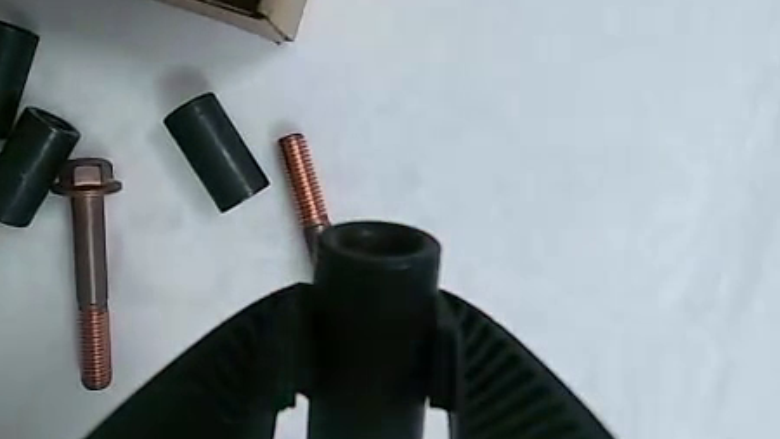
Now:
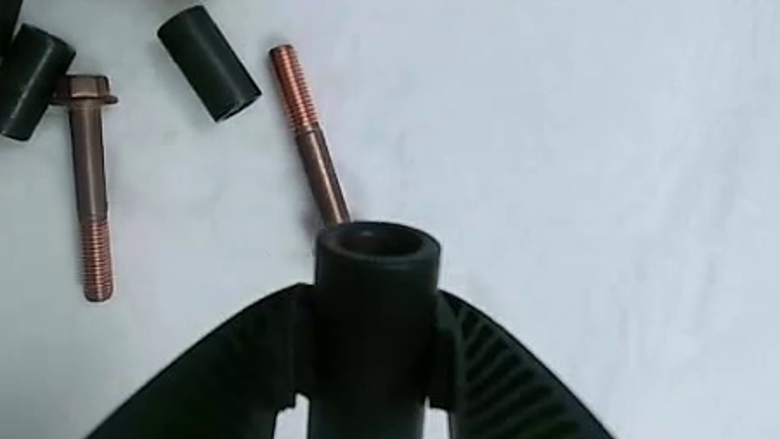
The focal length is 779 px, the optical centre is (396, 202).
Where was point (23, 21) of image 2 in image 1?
[26, 105]
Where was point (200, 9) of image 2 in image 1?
[209, 97]
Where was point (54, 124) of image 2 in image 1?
[55, 210]
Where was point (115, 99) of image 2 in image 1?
[118, 186]
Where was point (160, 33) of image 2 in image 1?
[167, 121]
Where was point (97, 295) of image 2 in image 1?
[95, 384]
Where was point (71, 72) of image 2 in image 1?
[74, 156]
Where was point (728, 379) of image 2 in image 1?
out of view
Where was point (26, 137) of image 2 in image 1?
[26, 224]
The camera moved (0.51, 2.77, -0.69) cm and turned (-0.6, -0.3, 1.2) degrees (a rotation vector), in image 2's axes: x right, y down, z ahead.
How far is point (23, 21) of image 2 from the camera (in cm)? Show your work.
In image 1: (26, 105)
Lens distortion: small
With the camera's turn undone = (26, 105) rotated by (0.6, 0.3, -1.2) degrees = (28, 105)
Shift in y = 105 − 21 = 84 px
Pixels from centre = 105 − 202 = -97 px
Depth = (focal length × move down − pixels from centre × move ahead) / shift = (779 × 2.77 − (-97) × (-0.69)) / 84 = (2157.83 − 66.93) / 84 = 2090.9 / 84 = 24.9 cm
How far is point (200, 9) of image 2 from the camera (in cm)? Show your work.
In image 1: (209, 97)
Lens distortion: small
With the camera's turn undone = (209, 97) rotated by (0.6, 0.3, -1.2) degrees = (211, 93)
Shift in y = 93 − 9 = 84 px
Pixels from centre = 93 − 202 = -109 px
Depth = (focal length × move down − pixels from centre × move ahead) / shift = (779 × 2.77 − (-109) × (-0.69)) / 84 = (2157.83 − 75.21) / 84 = 2082.62 / 84 = 24.8 cm
